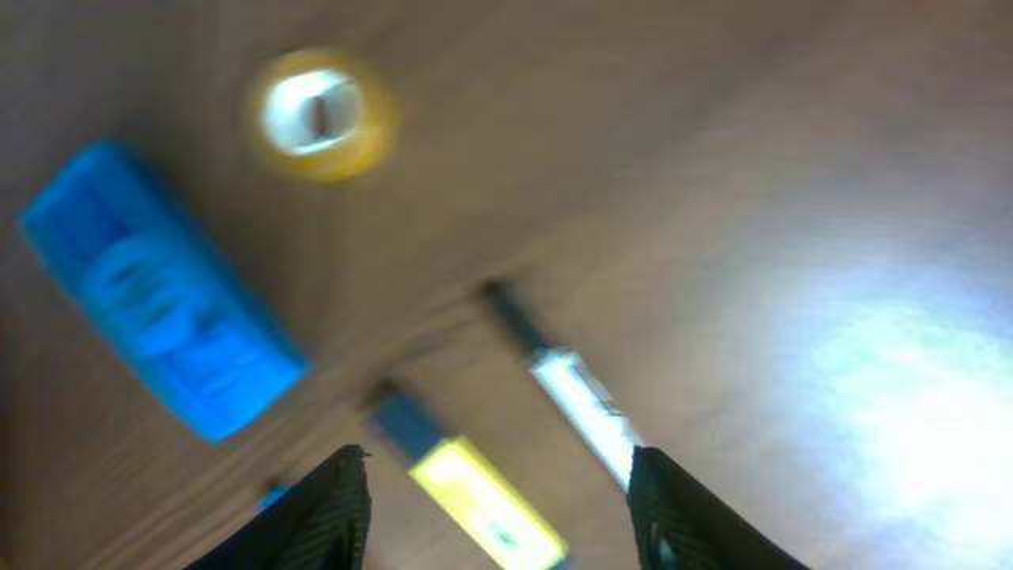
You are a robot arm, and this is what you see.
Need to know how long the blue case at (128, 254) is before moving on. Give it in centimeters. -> 14.7 centimeters
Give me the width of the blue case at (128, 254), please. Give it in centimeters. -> 6.3 centimeters
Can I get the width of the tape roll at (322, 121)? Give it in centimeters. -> 7.4 centimeters
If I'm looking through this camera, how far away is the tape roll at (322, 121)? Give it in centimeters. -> 24.3 centimeters
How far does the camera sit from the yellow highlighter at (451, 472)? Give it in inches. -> 9.3 inches
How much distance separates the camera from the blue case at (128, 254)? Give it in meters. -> 0.232 meters
